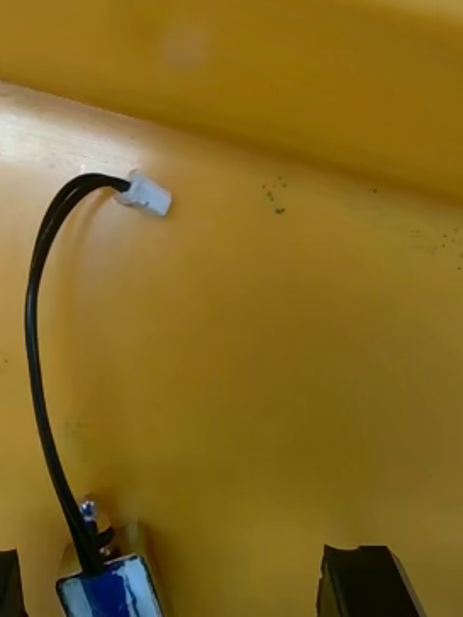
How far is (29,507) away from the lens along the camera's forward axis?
12.3cm

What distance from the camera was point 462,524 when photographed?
130mm

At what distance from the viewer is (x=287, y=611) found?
12.9cm

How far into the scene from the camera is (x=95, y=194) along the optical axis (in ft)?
0.388

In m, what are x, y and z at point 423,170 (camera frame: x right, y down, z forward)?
(0.032, -0.023, 0.112)

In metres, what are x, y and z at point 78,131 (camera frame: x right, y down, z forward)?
(-0.028, -0.032, 0.117)

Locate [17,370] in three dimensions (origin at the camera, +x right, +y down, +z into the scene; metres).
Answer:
(-0.039, 0.011, 0.120)

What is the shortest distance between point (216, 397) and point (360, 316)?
0.030 m

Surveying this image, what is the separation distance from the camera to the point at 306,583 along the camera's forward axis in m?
0.128

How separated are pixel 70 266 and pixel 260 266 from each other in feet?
0.113

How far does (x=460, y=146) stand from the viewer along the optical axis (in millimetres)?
99

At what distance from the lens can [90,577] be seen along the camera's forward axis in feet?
0.364

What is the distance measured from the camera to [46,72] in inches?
4.16

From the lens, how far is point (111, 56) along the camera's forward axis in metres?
0.094

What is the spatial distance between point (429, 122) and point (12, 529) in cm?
9.9

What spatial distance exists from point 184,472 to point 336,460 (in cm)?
2.8

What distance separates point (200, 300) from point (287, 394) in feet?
0.076
